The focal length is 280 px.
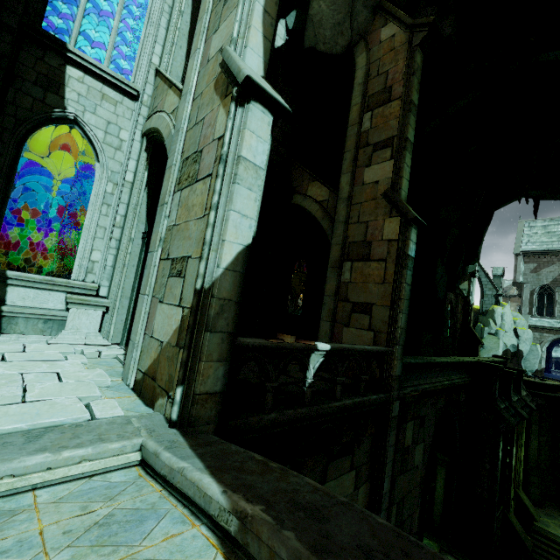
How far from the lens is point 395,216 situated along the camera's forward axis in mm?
8305

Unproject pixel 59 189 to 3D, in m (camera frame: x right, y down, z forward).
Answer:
(-10.97, -4.50, 13.91)

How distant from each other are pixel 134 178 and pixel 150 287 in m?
4.96

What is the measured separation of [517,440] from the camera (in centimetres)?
1830

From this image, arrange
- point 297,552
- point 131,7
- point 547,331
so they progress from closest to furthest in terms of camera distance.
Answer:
point 297,552
point 131,7
point 547,331

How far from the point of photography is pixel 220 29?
17.4 ft

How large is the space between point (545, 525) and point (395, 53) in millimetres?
28242

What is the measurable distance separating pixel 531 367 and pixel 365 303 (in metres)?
37.9

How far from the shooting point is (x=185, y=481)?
2.47 meters

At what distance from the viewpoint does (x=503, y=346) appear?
32.8 metres

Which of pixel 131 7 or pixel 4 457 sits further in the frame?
pixel 131 7

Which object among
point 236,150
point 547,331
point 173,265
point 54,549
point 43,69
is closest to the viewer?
point 54,549

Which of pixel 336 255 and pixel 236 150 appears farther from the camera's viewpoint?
pixel 336 255

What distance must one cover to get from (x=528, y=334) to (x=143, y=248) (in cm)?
4262

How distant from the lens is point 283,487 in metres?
2.26

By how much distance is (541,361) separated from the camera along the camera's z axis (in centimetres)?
3466

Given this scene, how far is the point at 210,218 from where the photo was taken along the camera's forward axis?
3.99 metres

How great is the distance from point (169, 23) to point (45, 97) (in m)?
4.69

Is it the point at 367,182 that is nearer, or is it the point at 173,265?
the point at 173,265

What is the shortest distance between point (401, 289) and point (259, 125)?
580 cm

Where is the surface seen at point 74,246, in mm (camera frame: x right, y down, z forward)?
(-10855, -1782, 14812)

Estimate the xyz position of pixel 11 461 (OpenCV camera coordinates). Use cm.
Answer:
(-248, 168, 259)

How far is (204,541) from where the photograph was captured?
2.08 meters
